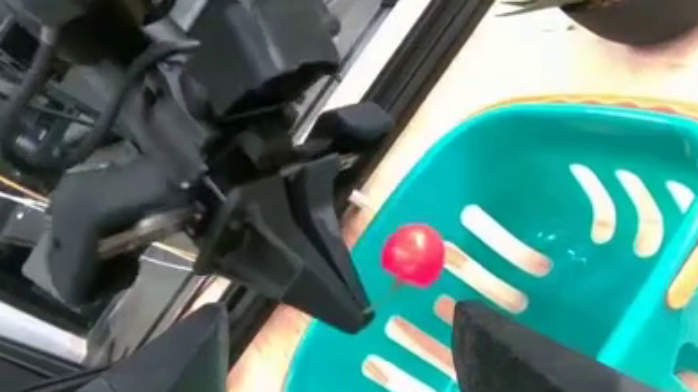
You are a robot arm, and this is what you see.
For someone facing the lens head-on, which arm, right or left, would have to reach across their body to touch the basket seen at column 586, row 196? right
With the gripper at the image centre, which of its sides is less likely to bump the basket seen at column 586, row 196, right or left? left
